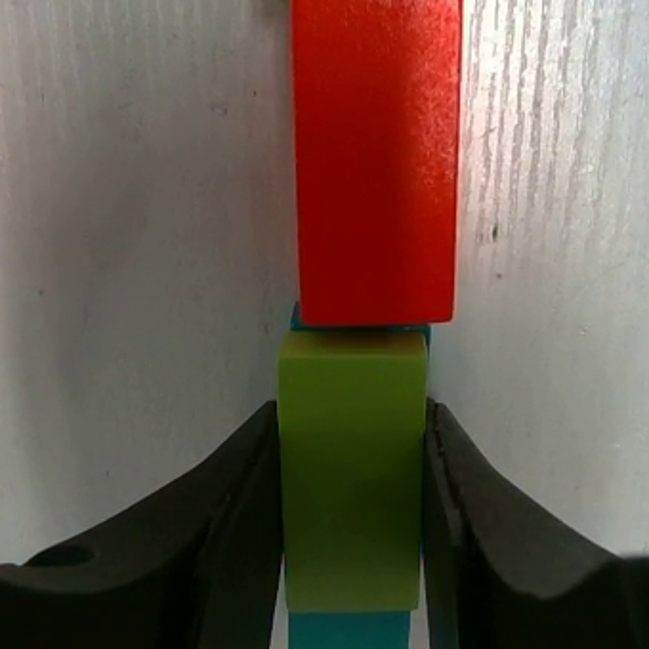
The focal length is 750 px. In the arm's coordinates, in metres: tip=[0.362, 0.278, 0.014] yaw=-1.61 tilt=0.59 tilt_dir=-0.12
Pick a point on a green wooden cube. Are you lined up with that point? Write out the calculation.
Green wooden cube: at (352, 388)
Spot straight below the gripper: (356, 420)
Gap right in the picture ~ -0.001 m
Gap up in the picture ~ 0.016 m
Picture right, in the arm's axes = (cos(yaw), sin(yaw)) = (cos(-1.61), sin(-1.61)) = (-0.039, -0.999)
Picture up, in the arm's axes = (-sin(yaw), cos(yaw)) = (0.999, -0.039)
Move = gap right * picture right + gap up * picture up = -0.001 * (-0.039, -0.999) + 0.016 * (0.999, -0.039) = (0.016, 0.000) m
New position = tip + move = (0.362, 0.278) + (0.016, 0.000) = (0.378, 0.278) m
Distance to move = sqrt(0.016**2 + 0.000**2) = 0.016 m
Lined up (within 0.02 m)? 0.016 < 0.02, so yes
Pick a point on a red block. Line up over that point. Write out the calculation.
Red block: at (376, 50)
Spot straight below the gripper: (356, 420)
Gap right in the picture ~ 0.002 m
Gap up in the picture ~ 0.068 m
Picture right, in the arm's axes = (cos(yaw), sin(yaw)) = (cos(-1.61), sin(-1.61)) = (-0.039, -0.999)
Picture up, in the arm's axes = (-sin(yaw), cos(yaw)) = (0.999, -0.039)
Move = gap right * picture right + gap up * picture up = 0.002 * (-0.039, -0.999) + 0.068 * (0.999, -0.039) = (0.068, -0.005) m
New position = tip + move = (0.362, 0.278) + (0.068, -0.005) = (0.430, 0.273) m
Distance to move = sqrt(0.068**2 + (-0.005)**2) = 0.068 m
Lined up to begin with (within 0.02 m)? 0.068 >= 0.02, so no
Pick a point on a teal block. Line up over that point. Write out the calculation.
Teal block: at (363, 640)
Spot straight below the gripper: (356, 420)
Gap right in the picture ~ 0.001 m
Gap up in the picture ~ -0.041 m
Picture right, in the arm's axes = (cos(yaw), sin(yaw)) = (cos(-1.61), sin(-1.61)) = (-0.039, -0.999)
Picture up, in the arm's axes = (-sin(yaw), cos(yaw)) = (0.999, -0.039)
Move = gap right * picture right + gap up * picture up = 0.001 * (-0.039, -0.999) + (-0.041) * (0.999, -0.039) = (-0.041, 0.001) m
New position = tip + move = (0.362, 0.278) + (-0.041, 0.001) = (0.321, 0.279) m
Distance to move = sqrt((-0.041)**2 + 0.001**2) = 0.041 m
Lined up to begin with (within 0.02 m)? 0.041 >= 0.02, so no
